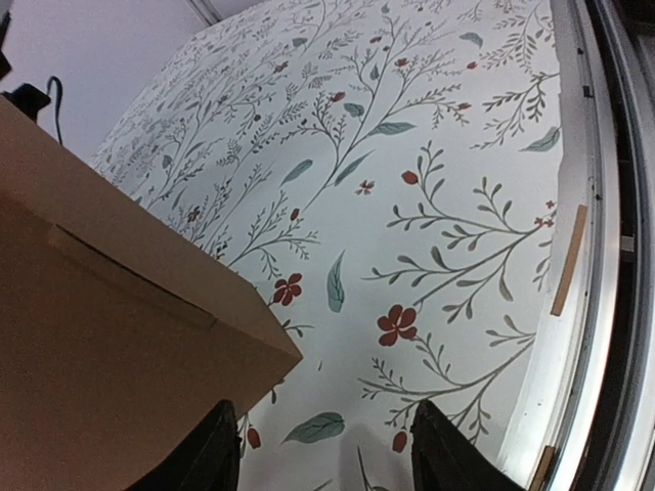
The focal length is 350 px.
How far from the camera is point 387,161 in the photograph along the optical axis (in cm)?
19.4

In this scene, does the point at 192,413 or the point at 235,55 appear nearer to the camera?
the point at 192,413

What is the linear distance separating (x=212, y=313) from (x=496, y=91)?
0.645 feet

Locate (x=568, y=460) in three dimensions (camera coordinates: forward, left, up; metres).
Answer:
(0.090, -0.091, -0.083)

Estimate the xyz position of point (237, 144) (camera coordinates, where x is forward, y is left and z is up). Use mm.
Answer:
(282, 73, 80)

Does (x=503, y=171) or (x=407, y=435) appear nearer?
(x=407, y=435)

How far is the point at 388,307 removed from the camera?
15.1 cm

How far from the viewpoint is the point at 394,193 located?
7.10 inches

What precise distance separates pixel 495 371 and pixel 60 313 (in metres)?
0.147

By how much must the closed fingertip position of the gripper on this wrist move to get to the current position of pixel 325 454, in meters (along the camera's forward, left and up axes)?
(0.035, 0.000, -0.038)

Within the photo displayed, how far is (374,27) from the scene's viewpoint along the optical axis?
0.948 feet

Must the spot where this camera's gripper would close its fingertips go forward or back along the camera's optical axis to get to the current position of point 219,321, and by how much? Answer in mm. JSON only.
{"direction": "forward", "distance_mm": 24}

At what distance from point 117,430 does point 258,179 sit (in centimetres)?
18.3

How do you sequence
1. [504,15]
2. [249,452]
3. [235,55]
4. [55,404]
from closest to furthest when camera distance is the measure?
[55,404] → [249,452] → [504,15] → [235,55]

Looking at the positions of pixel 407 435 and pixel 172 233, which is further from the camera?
pixel 172 233

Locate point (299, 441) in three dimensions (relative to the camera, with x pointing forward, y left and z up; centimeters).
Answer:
(13.6, 1.1, -8.9)

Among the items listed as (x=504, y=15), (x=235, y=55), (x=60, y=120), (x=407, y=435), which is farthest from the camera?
(x=60, y=120)

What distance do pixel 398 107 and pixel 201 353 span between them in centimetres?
18.4

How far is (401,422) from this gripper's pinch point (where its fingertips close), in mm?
46

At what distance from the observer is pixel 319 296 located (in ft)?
0.558

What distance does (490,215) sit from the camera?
0.485ft

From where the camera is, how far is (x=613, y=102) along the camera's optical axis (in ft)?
0.514

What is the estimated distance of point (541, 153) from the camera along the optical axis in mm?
149

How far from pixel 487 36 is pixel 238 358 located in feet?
0.876

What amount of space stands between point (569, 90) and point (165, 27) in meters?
0.764

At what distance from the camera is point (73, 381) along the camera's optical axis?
0.086 metres

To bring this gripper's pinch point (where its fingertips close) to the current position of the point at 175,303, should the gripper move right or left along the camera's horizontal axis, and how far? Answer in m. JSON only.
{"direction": "left", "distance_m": 0.047}
